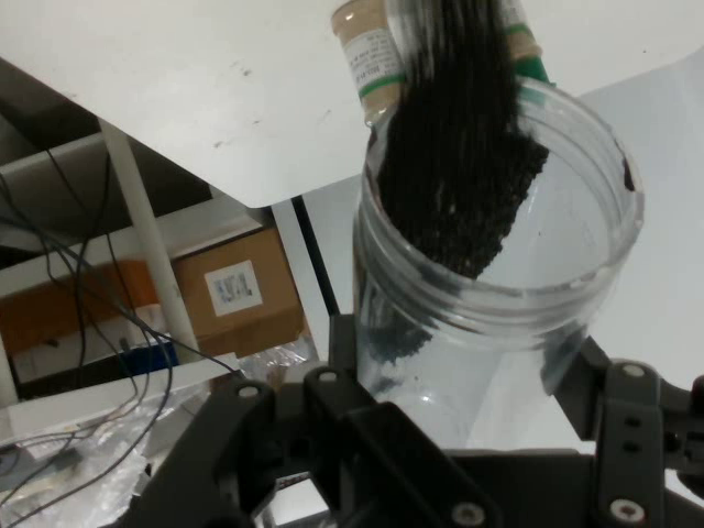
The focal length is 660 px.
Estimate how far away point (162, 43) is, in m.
0.400
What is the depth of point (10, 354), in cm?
126.5
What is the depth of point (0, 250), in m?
1.545
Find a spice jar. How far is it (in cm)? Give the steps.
Pixel: (360, 26)
Edges: (350, 66), (398, 52)
Span in the image = √((398 − 350)² + (66 − 52)²) = 50 px
Physical span ≈ 3.2 cm
Distance from the camera = focal length × physical span ÷ span in the image = 660 × 3.2 ÷ 50 = 42.2 cm
